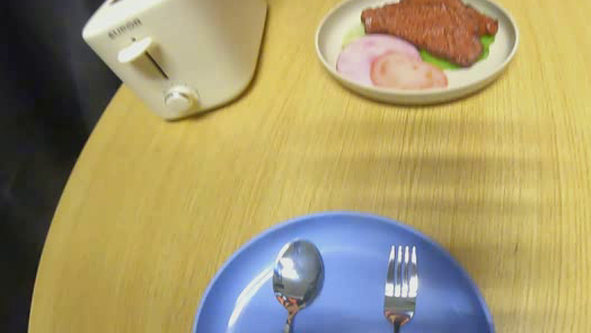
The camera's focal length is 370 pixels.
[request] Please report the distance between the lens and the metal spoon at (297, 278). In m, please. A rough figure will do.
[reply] 0.25 metres
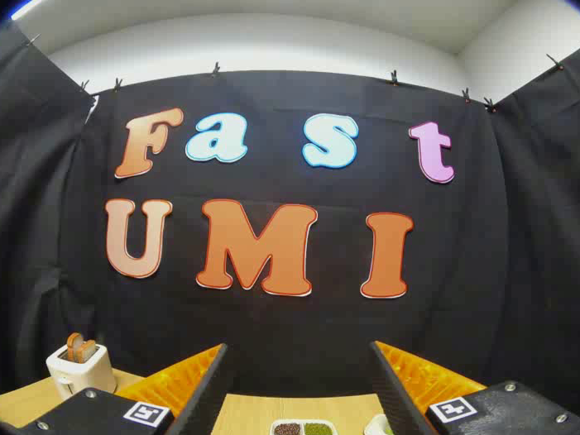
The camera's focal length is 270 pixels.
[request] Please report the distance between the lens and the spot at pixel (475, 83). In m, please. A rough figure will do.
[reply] 1.23 metres
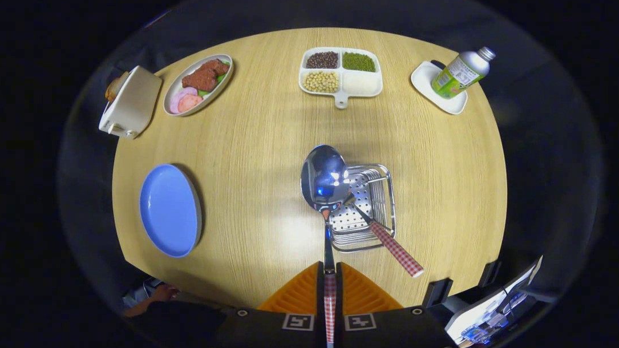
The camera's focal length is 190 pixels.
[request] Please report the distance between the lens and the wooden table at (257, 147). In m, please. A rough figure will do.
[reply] 0.32 metres
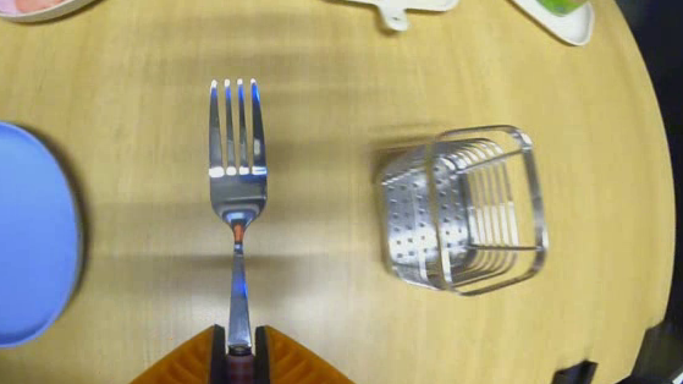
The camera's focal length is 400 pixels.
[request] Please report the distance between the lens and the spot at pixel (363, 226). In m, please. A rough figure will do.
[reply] 0.31 metres
